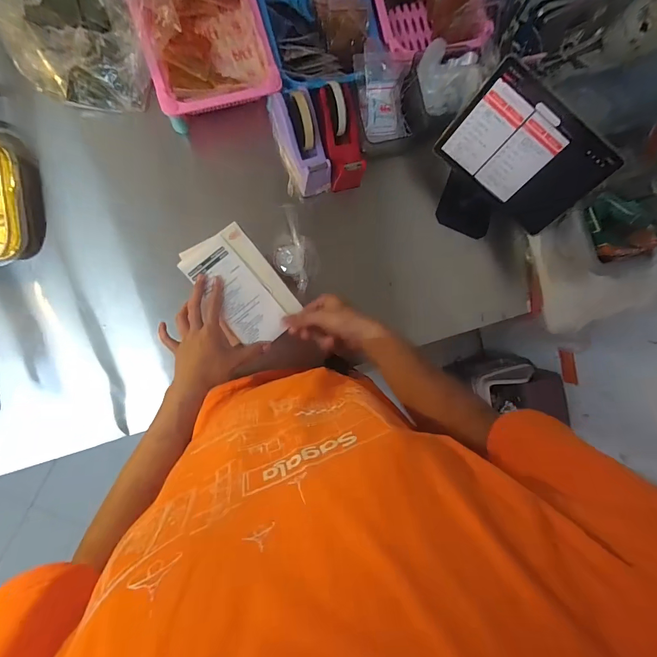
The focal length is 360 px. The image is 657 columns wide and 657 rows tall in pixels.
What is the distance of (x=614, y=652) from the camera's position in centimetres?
14.5

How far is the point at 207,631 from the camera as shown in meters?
0.17

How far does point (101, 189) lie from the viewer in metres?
0.72

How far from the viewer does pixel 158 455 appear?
428mm

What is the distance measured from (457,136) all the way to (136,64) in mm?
547

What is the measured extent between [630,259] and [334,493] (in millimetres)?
758

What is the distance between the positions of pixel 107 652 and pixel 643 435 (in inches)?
48.66

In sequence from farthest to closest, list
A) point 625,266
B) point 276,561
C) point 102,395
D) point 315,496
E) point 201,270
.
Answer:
1. point 102,395
2. point 625,266
3. point 201,270
4. point 315,496
5. point 276,561

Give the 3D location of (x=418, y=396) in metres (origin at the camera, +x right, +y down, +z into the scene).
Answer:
(0.114, 0.086, 0.458)

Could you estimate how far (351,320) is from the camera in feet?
1.67

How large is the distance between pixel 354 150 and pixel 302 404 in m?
0.50

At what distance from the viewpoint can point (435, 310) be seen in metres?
0.90

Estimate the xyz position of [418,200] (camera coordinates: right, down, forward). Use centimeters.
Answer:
(20.5, -29.2, 82.1)

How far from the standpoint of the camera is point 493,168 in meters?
0.64

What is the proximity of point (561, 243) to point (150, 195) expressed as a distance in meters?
0.87

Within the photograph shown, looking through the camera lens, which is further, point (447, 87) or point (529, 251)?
point (529, 251)

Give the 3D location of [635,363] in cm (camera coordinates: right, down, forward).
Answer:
(79.0, 9.0, 92.9)

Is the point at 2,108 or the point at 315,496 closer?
the point at 315,496

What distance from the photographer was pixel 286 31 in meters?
0.67

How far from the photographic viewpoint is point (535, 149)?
60.5 centimetres

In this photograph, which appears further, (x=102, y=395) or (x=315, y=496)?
(x=102, y=395)

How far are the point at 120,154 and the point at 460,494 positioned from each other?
850 millimetres

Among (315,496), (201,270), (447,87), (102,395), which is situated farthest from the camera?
(102,395)
